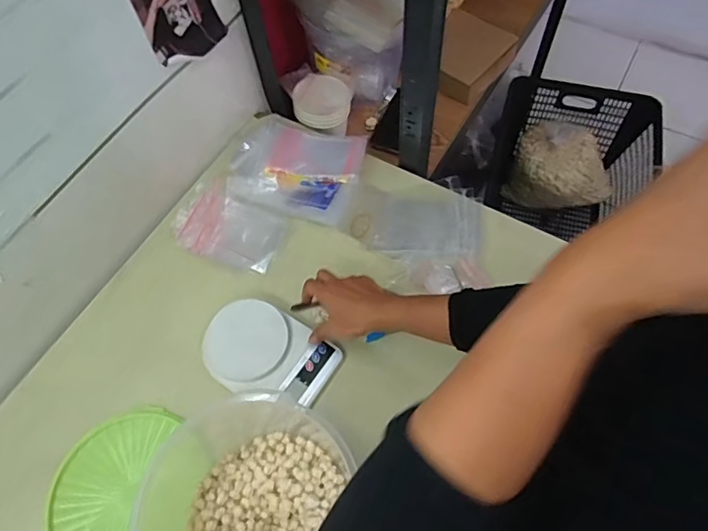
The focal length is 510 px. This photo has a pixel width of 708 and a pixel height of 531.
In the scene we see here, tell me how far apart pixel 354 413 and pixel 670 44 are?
6.807 feet

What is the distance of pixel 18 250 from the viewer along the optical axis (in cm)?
64.8

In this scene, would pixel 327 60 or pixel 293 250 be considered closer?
pixel 293 250

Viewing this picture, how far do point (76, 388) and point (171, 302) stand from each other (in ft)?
0.61

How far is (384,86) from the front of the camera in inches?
40.60

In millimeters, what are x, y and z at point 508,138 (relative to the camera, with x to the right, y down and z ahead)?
(515, -421, 1685)

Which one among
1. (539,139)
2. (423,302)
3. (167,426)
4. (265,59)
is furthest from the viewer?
(539,139)

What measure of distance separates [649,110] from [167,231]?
1.40 m

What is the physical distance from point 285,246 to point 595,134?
124.9 cm

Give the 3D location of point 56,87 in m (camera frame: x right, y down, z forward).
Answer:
(-0.354, -0.212, 0.604)

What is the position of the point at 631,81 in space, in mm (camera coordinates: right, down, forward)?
(1156, -767, 2113)

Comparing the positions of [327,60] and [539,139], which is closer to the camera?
[327,60]

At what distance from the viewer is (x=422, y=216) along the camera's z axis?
0.79 meters

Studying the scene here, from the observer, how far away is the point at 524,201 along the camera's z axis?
64.42 inches

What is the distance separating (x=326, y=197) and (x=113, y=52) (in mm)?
345

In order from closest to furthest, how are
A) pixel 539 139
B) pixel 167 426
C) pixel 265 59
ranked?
pixel 167 426 → pixel 265 59 → pixel 539 139

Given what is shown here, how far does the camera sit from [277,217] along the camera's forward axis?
0.83 meters

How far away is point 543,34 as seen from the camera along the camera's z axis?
4.754 feet

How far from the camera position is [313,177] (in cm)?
82.1

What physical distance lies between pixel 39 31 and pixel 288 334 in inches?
18.08

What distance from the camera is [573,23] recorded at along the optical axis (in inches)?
79.67

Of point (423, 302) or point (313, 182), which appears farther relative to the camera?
point (313, 182)

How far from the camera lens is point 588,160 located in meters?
1.48
